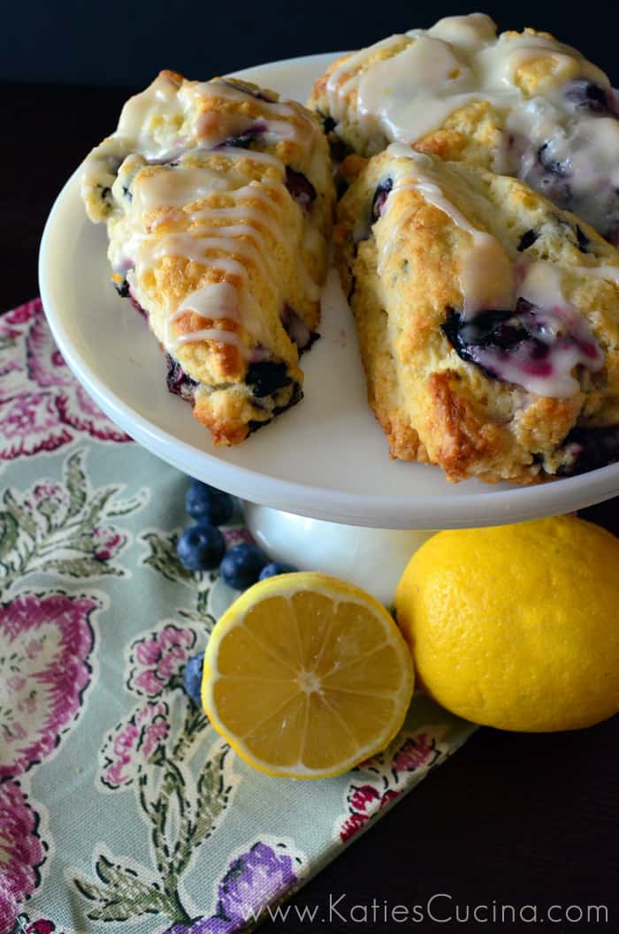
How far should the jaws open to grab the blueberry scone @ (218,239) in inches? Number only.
2.4
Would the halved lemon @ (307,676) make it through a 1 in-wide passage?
no
